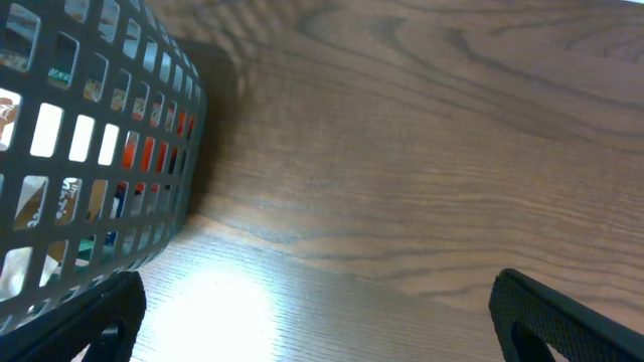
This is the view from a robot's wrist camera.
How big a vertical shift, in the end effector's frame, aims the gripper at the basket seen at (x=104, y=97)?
up by 3.6 centimeters
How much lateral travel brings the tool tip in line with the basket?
left by 12.8 centimeters
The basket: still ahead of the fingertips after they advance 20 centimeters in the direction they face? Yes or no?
no
